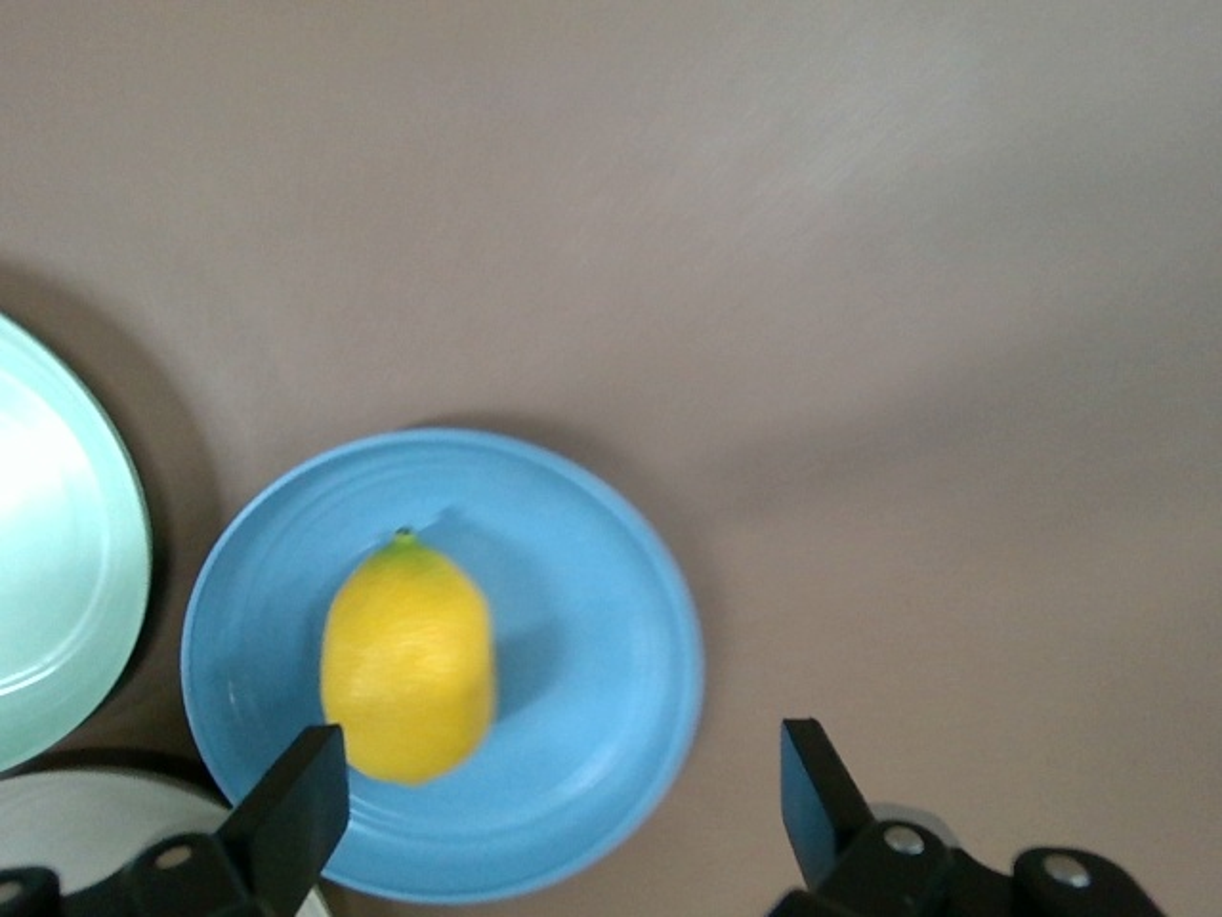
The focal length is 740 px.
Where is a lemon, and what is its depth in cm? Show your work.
Location: (409, 673)
Opposite edges: (407, 532), (407, 782)
Apparent size = 782 - 532 = 250 px
True size: about 8.8 cm
Distance from the camera = focal length * true size / apparent size = 740 * 8.8 / 250 = 26.0 cm
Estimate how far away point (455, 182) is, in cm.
27.6
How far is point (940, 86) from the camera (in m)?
0.276
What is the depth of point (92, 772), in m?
0.297
